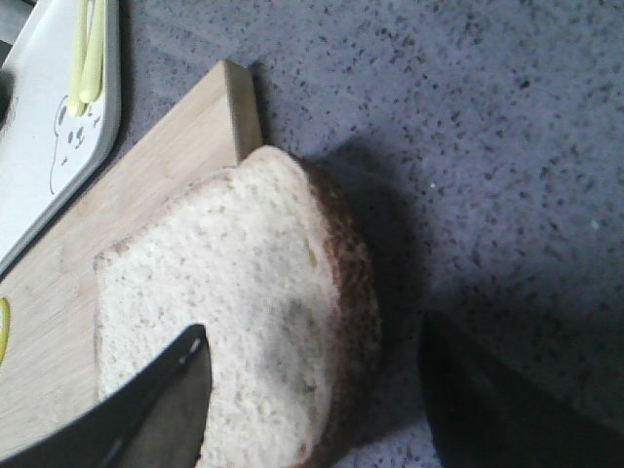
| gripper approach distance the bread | 3.5 centimetres |
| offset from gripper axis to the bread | Left 1.9 centimetres; up 1.0 centimetres |
